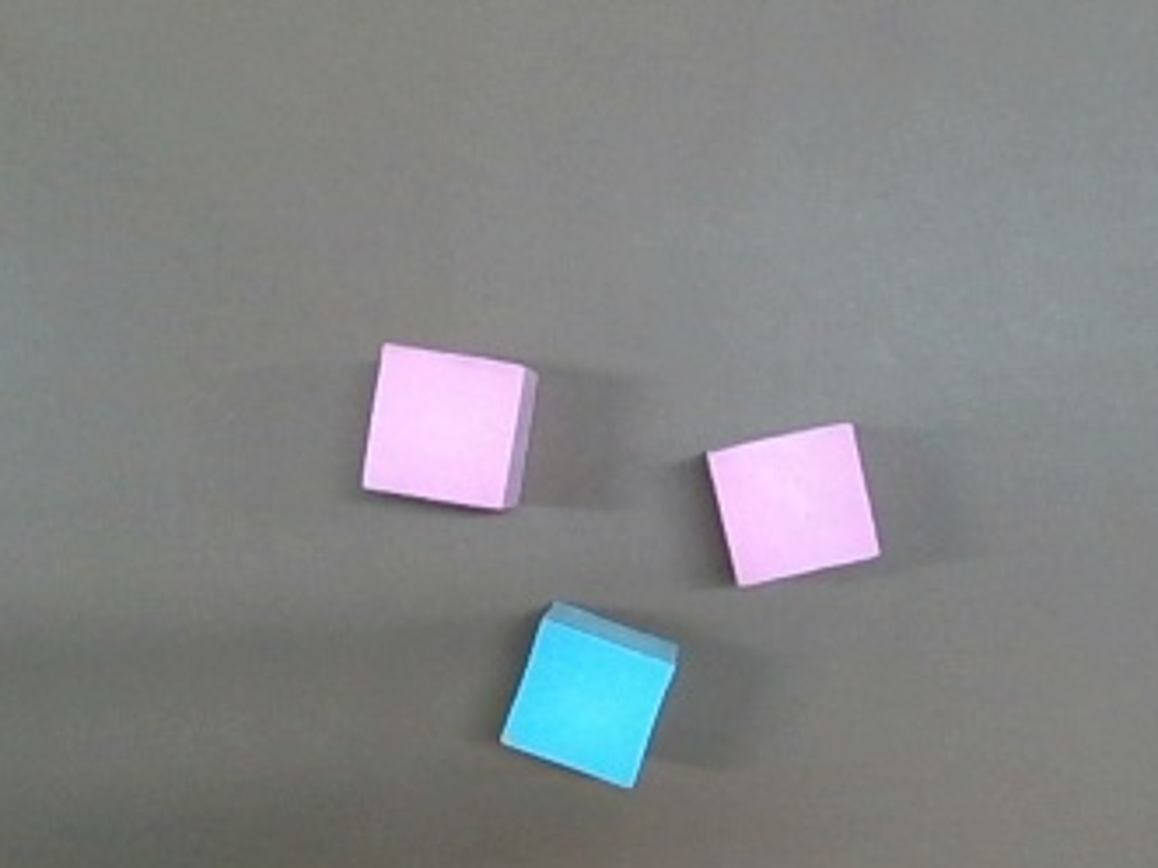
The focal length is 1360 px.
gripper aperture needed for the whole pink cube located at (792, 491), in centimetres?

roughly 6.2 centimetres

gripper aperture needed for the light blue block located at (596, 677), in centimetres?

roughly 5.9 centimetres

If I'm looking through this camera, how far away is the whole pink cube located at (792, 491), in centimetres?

roughly 57.7 centimetres

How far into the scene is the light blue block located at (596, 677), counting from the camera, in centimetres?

roughly 58.5 centimetres

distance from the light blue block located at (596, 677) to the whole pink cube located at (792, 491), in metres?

roughly 0.116 metres

